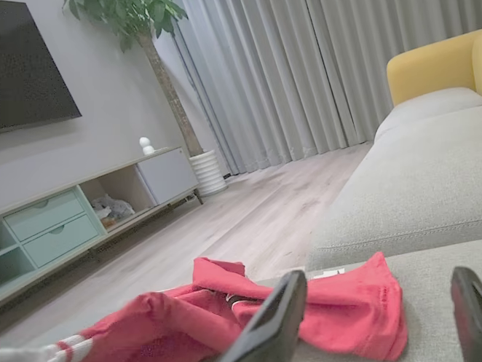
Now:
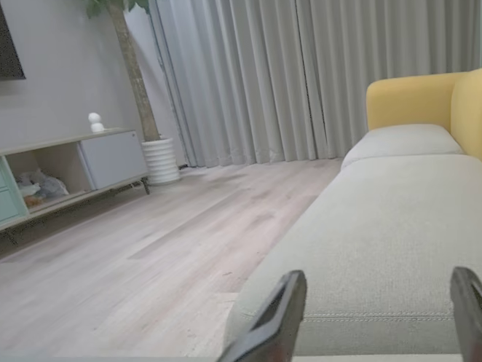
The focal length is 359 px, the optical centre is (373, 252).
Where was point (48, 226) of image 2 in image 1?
[123, 244]
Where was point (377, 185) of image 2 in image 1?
[413, 140]
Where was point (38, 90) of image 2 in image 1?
[94, 125]
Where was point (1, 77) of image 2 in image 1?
[60, 118]
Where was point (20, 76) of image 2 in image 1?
[76, 114]
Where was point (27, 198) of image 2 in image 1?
[102, 220]
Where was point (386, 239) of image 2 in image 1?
[430, 173]
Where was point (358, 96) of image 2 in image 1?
[379, 79]
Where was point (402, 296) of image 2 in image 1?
[452, 209]
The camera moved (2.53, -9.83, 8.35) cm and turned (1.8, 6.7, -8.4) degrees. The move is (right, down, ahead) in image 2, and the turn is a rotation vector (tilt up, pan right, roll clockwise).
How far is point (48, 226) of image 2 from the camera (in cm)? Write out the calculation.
Match in image 1: (123, 244)
Lens distortion: too large to triangulate
Depth by eye ~ 219.1 cm
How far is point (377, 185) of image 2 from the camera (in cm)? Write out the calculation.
Match in image 1: (413, 140)
Lens distortion: small
With the camera's turn undone = (413, 140) rotated by (-1.8, -6.7, 8.4) degrees = (386, 157)
Disparity in y = 157 - 185 = -28 px
Pixels from centre = 157 - 252 = -95 px
Depth = (focal length * move down - pixels from centre * move ahead) / disparity = (359 * (-9.83) - (-95) * 8.35) / (-28) = (-3528.97 - (-793.25)) / (-28) = -2735.72 / (-28) = 97.7 cm
